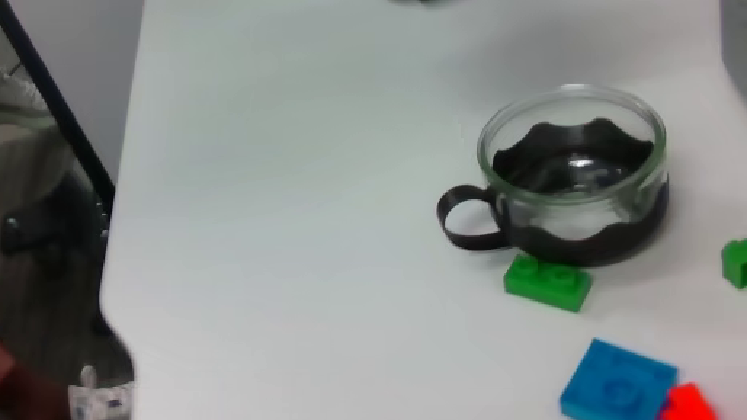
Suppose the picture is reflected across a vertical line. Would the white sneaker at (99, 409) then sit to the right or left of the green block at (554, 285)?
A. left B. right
B
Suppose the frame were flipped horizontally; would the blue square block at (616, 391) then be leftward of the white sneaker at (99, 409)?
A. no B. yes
B
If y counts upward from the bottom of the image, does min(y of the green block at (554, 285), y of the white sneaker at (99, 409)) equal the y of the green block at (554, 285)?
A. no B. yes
A
